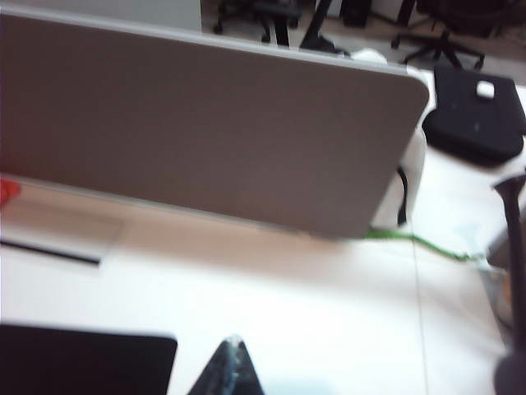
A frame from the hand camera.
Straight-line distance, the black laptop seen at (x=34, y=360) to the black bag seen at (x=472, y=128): 93.5 centimeters.
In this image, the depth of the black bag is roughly 85.5 centimeters.
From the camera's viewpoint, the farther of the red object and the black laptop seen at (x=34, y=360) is the red object.
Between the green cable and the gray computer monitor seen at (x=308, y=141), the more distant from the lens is the green cable.
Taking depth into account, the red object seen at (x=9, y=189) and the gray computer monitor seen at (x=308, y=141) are 55.4 centimeters apart.
